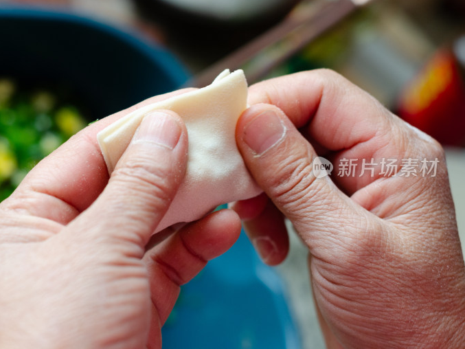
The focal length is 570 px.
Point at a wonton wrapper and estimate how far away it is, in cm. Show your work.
Position in the image: (204, 147)
Edge pixels: (187, 221), (223, 71)
Size in the image = √((223 − 187)² + (221 − 71)²) = 154 px
Physical size ≈ 5.3 cm
Depth = focal length × physical size / size in the image = 570 × 5.3 / 154 = 19.6 cm
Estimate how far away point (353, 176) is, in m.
0.229
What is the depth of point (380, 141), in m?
0.218
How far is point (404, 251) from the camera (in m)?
0.200
